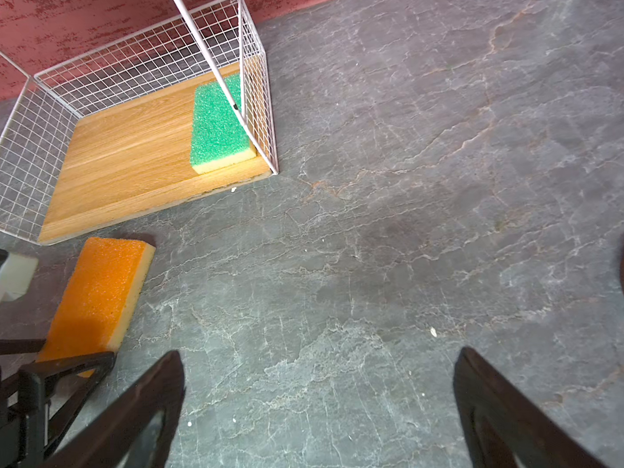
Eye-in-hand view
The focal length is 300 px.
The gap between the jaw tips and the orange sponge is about 28 centimetres.
